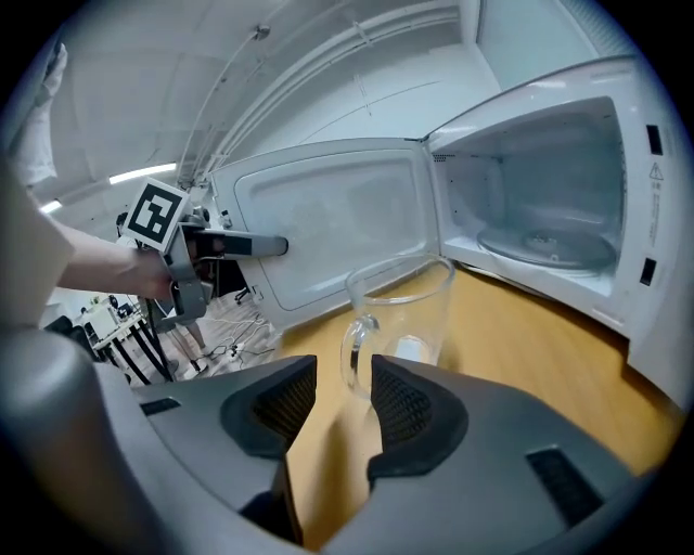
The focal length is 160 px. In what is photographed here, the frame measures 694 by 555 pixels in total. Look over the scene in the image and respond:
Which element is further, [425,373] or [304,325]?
[304,325]

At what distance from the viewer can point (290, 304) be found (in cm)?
22.1

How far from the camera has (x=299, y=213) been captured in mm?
208

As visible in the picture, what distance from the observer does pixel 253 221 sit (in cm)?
18.9

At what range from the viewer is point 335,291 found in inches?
9.55

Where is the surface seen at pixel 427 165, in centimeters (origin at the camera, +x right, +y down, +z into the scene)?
(15.4, -20.3, 25.1)

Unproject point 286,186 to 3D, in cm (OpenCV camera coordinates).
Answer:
(-7.6, -11.5, 19.3)

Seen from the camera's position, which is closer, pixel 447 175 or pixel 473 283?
pixel 473 283

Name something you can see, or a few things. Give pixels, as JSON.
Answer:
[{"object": "cup", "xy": [403, 315]}]

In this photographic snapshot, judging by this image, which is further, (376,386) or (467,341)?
(467,341)

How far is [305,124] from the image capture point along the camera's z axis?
5.729ft

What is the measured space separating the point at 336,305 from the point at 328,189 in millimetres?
170

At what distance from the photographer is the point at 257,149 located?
2278 mm

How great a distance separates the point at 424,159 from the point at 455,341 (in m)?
0.303

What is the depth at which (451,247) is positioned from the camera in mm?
283

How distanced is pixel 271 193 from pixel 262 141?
3.211m

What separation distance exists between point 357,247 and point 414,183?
161 millimetres

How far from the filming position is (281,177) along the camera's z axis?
0.188 meters
